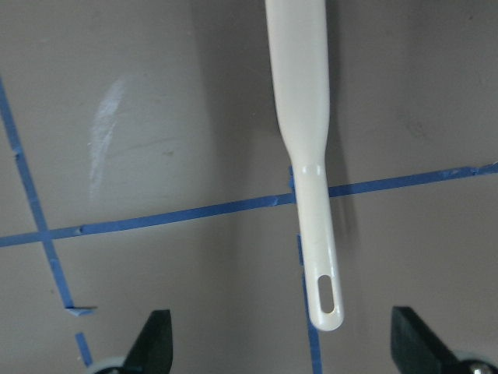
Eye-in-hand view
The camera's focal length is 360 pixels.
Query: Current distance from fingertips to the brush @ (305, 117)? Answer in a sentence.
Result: Measured from the fingertips, the brush @ (305, 117) is 14.4 cm away.
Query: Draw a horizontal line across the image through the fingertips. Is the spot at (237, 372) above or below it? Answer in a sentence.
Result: The spot at (237, 372) appears below the fingertips in the image.
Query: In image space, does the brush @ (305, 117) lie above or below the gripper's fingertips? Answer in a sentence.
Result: In the picture, the brush @ (305, 117) is above the gripper's fingertips.
